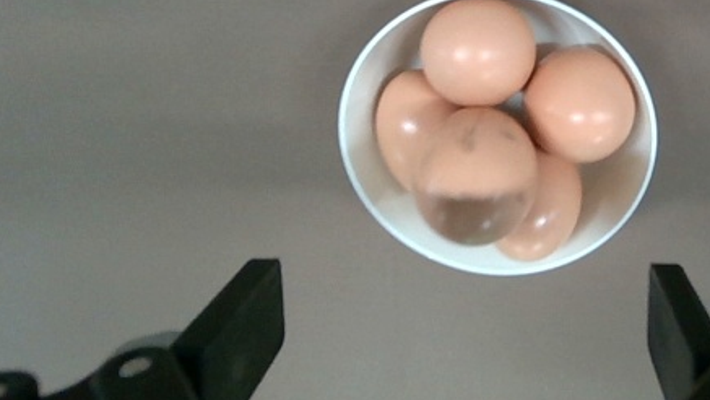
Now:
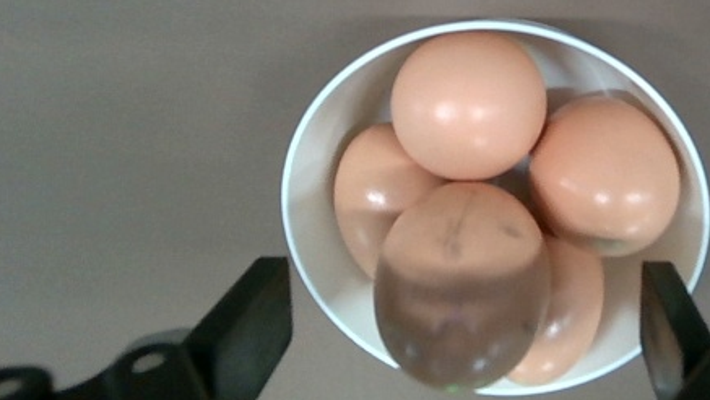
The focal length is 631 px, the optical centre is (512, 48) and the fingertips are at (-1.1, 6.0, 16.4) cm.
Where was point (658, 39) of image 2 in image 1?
[624, 5]
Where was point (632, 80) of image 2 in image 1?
[603, 36]
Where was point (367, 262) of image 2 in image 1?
[402, 174]
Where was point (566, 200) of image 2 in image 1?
[550, 120]
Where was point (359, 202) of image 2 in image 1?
[396, 129]
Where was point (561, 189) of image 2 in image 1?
[546, 113]
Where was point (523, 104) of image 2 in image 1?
[519, 50]
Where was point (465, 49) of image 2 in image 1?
[475, 9]
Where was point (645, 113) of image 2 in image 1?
[611, 59]
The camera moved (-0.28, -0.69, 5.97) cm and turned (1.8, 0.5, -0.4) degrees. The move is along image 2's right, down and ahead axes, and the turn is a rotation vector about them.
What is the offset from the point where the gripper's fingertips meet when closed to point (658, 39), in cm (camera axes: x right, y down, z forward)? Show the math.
Match in image 1: (624, 5)
Lens distortion: small
Corrected for the turn = (624, 5) rotated by (-1.8, -0.5, 0.4) degrees = (618, 26)
Shift in x = 618 - 658 = -40 px
Pixels from centre = 618 - 512 = 106 px
Depth = (focal length × move right - pixels from centre × move ahead) / shift = (631 × (-0.28) - 106 × 5.97) / (-40) = (-176.68 - 632.82) / (-40) = -809.5 / (-40) = 20.2 cm
Right of the camera = (x - centre x) × depth / focal length = (658 - 512) × 20.2 / 631 = 4.7 cm
Down from the camera = (y - centre y) × depth / focal length = (39 - 48) × 20.2 / 631 = -0.3 cm
Offset = (right, down, depth) - fingertips = (4.7, -0.3, 20.2) - (-1.1, 6.0, 16.4) = (5.8, -6.3, 3.8) cm
Between the fingers? no
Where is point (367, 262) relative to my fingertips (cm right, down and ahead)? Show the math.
Match in image 1: (402, 174)
Lens distortion: small
Corrected for the turn = (402, 174) rotated by (-1.8, -0.5, 0.4) degrees = (395, 194)
Shift in y = 194 - 262 = -68 px
Pixels from centre = 194 - 48 = 146 px
Depth = (focal length × move down - pixels from centre × move ahead) / shift = (631 × (-0.69) - 146 × 5.97) / (-68) = (-435.39 - 871.62) / (-68) = -1307.01 / (-68) = 19.2 cm
Right of the camera = (x - centre x) × depth / focal length = (367 - 512) × 19.2 / 631 = -4.4 cm
Down from the camera = (y - centre y) × depth / focal length = (262 - 48) × 19.2 / 631 = 6.5 cm
Offset = (right, down, depth) - fingertips = (-4.4, 6.5, 19.2) - (-1.1, 6.0, 16.4) = (-3.3, 0.5, 2.8) cm
Between the fingers? no
